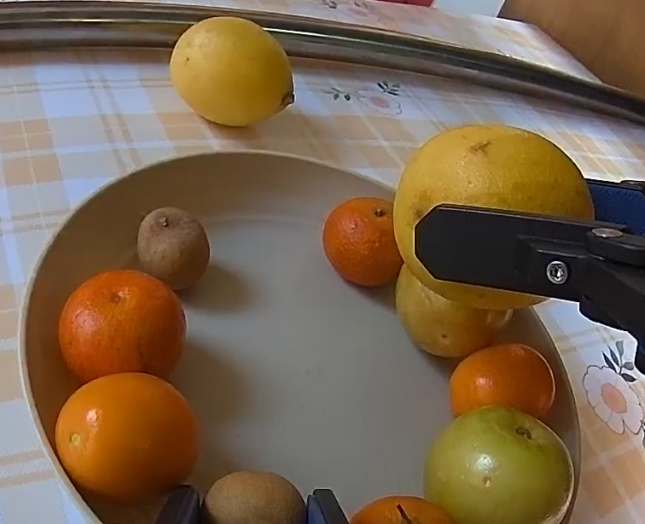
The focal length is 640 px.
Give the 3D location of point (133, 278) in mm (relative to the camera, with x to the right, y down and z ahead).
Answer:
(-56, 4, 185)

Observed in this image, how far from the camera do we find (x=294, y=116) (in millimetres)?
358

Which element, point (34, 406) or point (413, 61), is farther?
point (413, 61)

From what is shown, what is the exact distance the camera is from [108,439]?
0.144 metres

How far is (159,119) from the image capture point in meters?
0.313

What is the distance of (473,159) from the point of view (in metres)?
0.166

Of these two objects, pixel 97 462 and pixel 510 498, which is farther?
pixel 510 498

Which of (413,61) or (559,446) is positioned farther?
(413,61)

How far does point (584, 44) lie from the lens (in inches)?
28.94

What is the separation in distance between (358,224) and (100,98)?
15.7 cm

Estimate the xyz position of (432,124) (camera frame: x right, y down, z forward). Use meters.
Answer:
(0.073, -0.092, 0.412)

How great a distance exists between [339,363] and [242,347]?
0.036 m

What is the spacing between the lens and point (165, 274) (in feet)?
0.705

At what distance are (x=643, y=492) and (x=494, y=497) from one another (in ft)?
0.428

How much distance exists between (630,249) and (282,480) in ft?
0.301

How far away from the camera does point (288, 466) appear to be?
0.193 m

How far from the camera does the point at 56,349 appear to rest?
0.174 metres

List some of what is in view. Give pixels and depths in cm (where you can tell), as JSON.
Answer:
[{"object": "small tangerine", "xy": [406, 517]}, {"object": "green apple", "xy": [497, 474], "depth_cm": 17.1}, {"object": "smaller lemon", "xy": [231, 71], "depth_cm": 29.4}, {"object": "beige bowl", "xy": [45, 320], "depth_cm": 17.7}, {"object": "brown kiwi", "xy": [254, 521], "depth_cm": 12.8}, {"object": "yellow fruit", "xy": [444, 320], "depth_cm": 22.3}]
